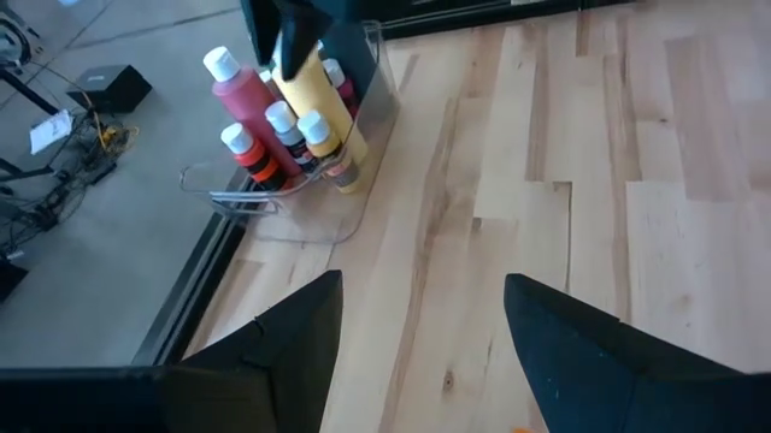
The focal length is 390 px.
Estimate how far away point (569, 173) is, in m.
0.37
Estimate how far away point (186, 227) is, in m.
1.87
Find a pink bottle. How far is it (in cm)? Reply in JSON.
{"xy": [245, 95], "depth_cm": 40.2}
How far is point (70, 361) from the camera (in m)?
1.62
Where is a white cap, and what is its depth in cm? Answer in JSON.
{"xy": [221, 61], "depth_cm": 38.3}
